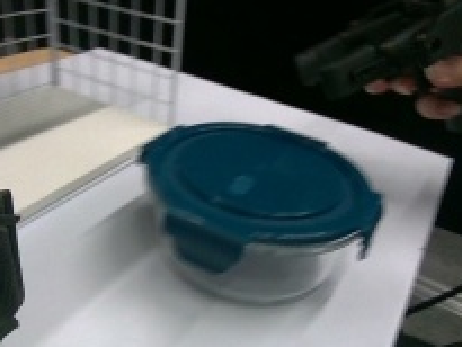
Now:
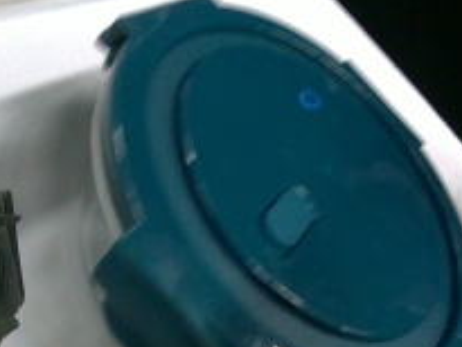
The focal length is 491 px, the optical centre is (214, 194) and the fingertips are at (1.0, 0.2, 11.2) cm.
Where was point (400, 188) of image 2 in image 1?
[305, 159]
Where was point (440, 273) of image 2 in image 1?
[341, 182]
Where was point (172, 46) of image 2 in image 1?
[170, 147]
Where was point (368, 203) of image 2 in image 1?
[285, 169]
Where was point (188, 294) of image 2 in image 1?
[196, 215]
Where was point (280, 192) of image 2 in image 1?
[233, 177]
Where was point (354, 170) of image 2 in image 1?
[277, 162]
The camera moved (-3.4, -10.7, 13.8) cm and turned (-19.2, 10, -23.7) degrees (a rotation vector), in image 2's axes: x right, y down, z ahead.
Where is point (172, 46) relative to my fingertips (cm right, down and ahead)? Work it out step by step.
In image 1: (170, 147)
Lens distortion: small
Corrected for the turn = (170, 147) rotated by (19.2, -10, 23.7) degrees = (137, -66)
Shift in y = -66 − 46 = -112 px
Pixels from centre = -66 − 194 = -260 px
Depth = (focal length × move down − pixels from centre × move ahead) ÷ shift = (491 × (-10.7) − (-260) × 13.8) ÷ (-112) = (-5253.7 − (-3588)) ÷ (-112) = -1665.7 ÷ (-112) = 14.9 cm
Right of the camera = (x − centre x) × depth ÷ focal length = (172 − 214) × 14.9 ÷ 491 = -1.3 cm
Down from the camera = (y − centre y) × depth ÷ focal length = (46 − 194) × 14.9 ÷ 491 = -4.5 cm
Offset = (right, down, depth) − fingertips = (-1.3, -4.5, 14.9) − (1.0, 0.2, 11.2) = (-2.3, -4.7, 3.7) cm
Between the fingers? no
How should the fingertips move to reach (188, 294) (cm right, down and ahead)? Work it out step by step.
In image 1: (196, 215)
Lens distortion: small
Corrected for the turn = (196, 215) rotated by (19.2, -10, 23.7) degrees = (136, 21)
Shift in y = 21 − 294 = -273 px
Pixels from centre = 21 − 194 = -173 px
Depth = (focal length × move down − pixels from centre × move ahead) ÷ shift = (491 × (-10.7) − (-173) × 13.8) ÷ (-273) = (-5253.7 − (-2387.4)) ÷ (-273) = -2866.3 ÷ (-273) = 10.5 cm
Right of the camera = (x − centre x) × depth ÷ focal length = (188 − 214) × 10.5 ÷ 491 = -0.6 cm
Down from the camera = (y − centre y) × depth ÷ focal length = (294 − 194) × 10.5 ÷ 491 = 2.1 cm
Offset = (right, down, depth) − fingertips = (-0.6, 2.1, 10.5) − (1.0, 0.2, 11.2) = (-1.6, 1.9, -0.7) cm
Between the fingers? maybe
